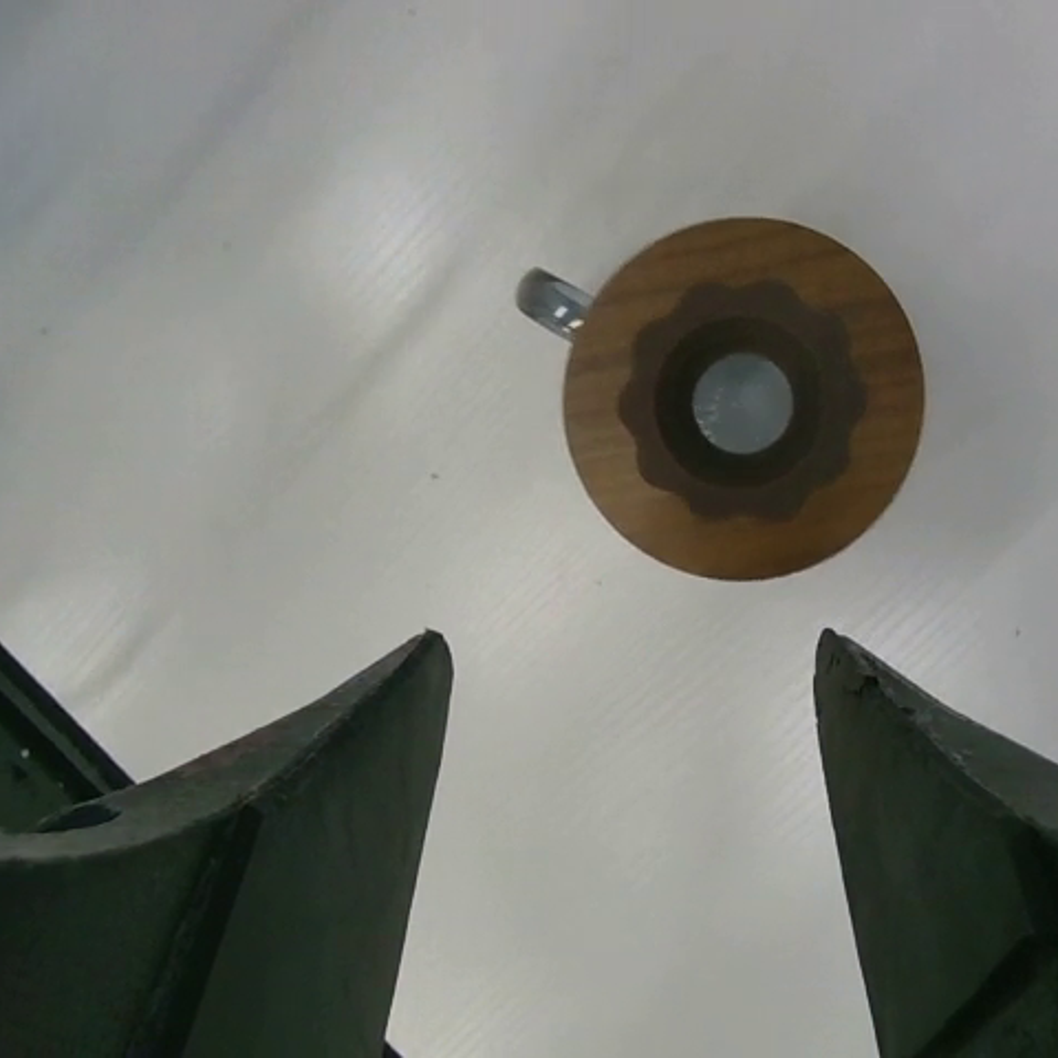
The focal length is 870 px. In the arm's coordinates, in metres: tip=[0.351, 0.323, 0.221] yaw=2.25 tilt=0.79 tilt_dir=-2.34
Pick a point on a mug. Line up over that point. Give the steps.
Mug: pixel (858, 433)
Spot straight below the gripper: (681, 574)
Gap right in the picture ≈ 0.048 m
Gap up in the picture ≈ 0.040 m
Picture right, in the arm's axes = (cos(yaw), sin(yaw)) = (cos(2.25), sin(2.25)) = (-0.628, 0.778)
Picture up, in the arm's axes = (-sin(yaw), cos(yaw)) = (-0.778, -0.628)
Move = gap right · picture right + gap up · picture up = 0.048 · (-0.628, 0.778) + 0.040 · (-0.778, -0.628) = (-0.061, 0.012) m
New position = tip + move = (0.351, 0.323) + (-0.061, 0.012) = (0.290, 0.335) m
Distance to move = √((-0.061)² + 0.012²) = 0.062 m
Lined up before moving (within 0.02 m)? 0.062 ≥ 0.02, so no
